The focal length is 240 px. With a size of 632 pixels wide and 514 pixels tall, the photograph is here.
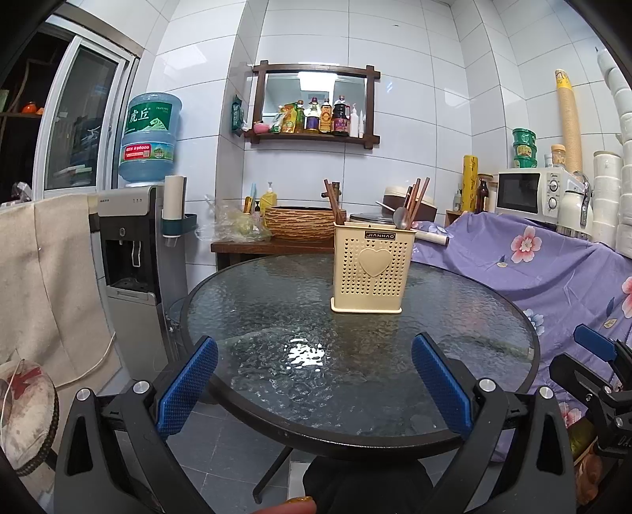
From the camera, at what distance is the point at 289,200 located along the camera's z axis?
4.520ft

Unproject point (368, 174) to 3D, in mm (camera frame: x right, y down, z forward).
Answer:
(312, -541, 1337)

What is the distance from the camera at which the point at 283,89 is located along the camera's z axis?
1189 mm

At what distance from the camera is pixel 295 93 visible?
3.929 feet

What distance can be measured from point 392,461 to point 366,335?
21.5 centimetres

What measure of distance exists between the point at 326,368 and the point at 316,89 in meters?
1.50

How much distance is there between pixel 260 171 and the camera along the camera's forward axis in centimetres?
132.9

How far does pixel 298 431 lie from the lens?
0.596 feet

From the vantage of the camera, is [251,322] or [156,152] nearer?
[251,322]

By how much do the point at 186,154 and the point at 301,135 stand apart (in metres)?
0.62

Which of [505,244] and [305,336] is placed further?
[505,244]

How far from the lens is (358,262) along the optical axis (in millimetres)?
406

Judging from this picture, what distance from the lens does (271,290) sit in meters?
0.52

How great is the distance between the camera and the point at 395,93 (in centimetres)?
118.3

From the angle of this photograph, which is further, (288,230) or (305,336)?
(288,230)

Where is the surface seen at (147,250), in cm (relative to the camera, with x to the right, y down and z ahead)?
(-63.2, -5.7, 75.6)

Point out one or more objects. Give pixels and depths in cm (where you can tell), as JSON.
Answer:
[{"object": "water dispenser", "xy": [134, 245]}, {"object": "metal spoon", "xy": [403, 218], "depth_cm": 42.2}, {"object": "round glass table", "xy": [356, 356]}, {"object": "purple floral cloth", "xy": [553, 269]}, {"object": "cream plastic utensil caddy", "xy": [371, 273], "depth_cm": 41.1}]

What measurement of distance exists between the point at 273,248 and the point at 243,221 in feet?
0.69
